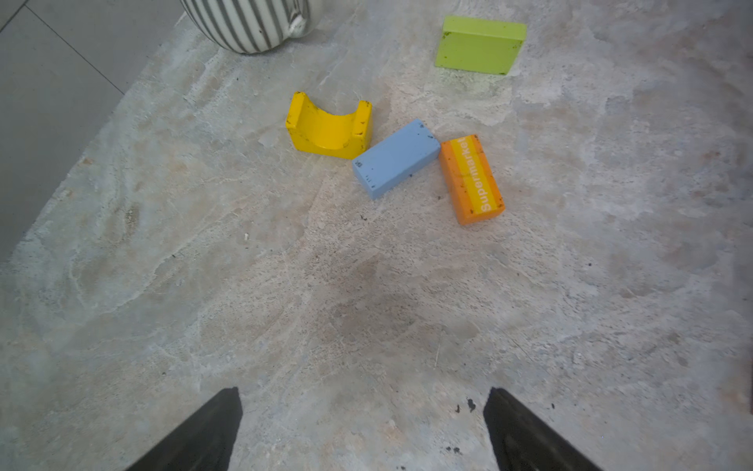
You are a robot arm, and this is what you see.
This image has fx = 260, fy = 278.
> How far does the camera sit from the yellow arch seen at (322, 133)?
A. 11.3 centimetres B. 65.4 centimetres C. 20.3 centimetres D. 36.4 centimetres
C
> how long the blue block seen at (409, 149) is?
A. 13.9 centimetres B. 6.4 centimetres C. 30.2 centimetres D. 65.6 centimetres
B
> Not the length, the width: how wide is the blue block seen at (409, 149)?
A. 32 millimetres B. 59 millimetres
A
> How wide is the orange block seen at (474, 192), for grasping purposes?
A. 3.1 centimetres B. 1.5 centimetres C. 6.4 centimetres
A
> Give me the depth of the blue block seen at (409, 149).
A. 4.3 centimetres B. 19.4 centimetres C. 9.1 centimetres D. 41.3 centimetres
B
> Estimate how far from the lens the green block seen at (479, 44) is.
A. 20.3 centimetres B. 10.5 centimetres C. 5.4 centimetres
A
